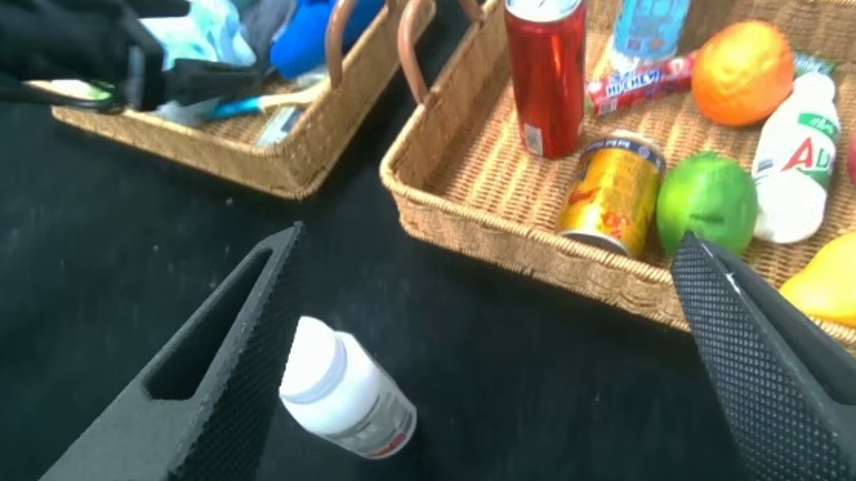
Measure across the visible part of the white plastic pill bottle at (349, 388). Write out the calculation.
True span ≈ 5.3 cm
Opposite edges: (325, 440), (367, 353)
Apparent span = √((367 - 325)² + (440 - 353)²) = 97 px
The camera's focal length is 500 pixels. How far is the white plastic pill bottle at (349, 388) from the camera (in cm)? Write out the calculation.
Depth = focal length × true span / apparent span = 500 × 5.3 / 97 = 27.3 cm
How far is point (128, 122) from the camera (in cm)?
49.2
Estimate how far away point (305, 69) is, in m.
0.492
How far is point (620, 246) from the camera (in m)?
0.336
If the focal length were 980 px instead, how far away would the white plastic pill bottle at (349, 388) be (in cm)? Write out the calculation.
Depth = focal length × true span / apparent span = 980 × 5.3 / 97 = 53.5 cm
